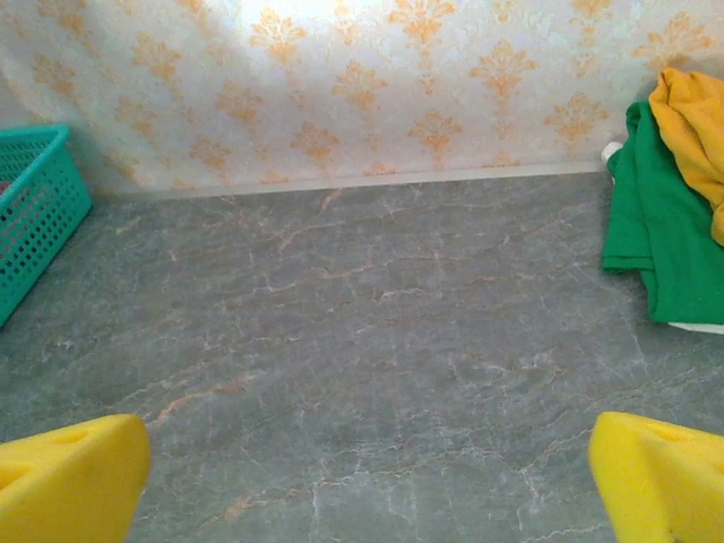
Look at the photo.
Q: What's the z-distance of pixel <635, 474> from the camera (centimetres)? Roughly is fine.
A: Somewhere near 8 centimetres.
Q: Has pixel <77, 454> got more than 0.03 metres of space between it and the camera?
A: Yes.
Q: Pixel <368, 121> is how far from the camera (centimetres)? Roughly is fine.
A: It's roughly 49 centimetres from the lens.
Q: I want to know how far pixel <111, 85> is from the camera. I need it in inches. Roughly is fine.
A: 20 inches from the camera.
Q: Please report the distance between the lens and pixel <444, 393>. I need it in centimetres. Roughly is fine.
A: About 34 centimetres from the camera.
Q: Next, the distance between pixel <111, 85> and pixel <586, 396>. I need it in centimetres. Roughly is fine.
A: 58 centimetres or so.
